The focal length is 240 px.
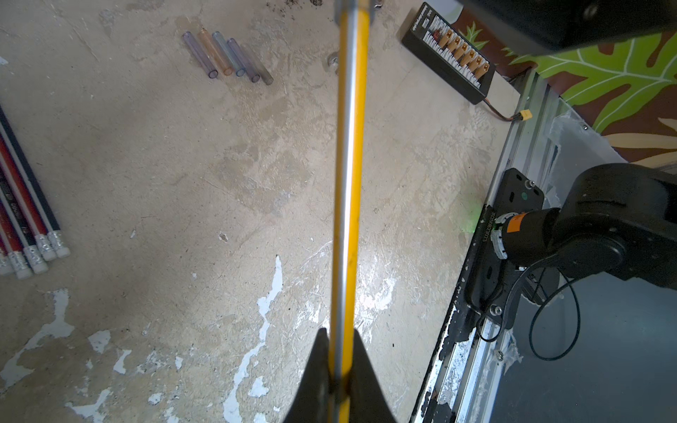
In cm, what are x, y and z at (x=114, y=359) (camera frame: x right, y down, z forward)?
(-17.3, 10.9, 18.4)

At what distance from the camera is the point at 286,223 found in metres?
0.242

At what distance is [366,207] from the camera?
273 millimetres

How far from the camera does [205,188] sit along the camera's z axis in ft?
0.740

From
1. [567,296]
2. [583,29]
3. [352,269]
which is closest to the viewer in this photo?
[352,269]

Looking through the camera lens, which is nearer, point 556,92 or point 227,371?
point 227,371

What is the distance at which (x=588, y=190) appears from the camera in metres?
0.214

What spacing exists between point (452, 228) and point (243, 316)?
0.258 m

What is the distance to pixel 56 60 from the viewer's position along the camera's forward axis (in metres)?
0.209

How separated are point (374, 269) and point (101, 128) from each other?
28.6 cm

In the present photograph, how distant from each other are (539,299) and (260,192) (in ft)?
1.254

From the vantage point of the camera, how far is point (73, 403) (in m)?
0.173

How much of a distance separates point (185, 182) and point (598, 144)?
0.646 m

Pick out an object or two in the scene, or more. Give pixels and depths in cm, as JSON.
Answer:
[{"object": "yellow pencil", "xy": [351, 165], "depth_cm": 6.0}, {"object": "black connector strip", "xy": [449, 55], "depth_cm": 33.5}]

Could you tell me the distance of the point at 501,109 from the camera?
1.224 ft

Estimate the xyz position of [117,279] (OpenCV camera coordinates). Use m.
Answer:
(-0.179, 0.054, 0.194)

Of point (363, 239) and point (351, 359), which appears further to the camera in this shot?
point (363, 239)

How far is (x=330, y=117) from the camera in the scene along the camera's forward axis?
0.920 feet
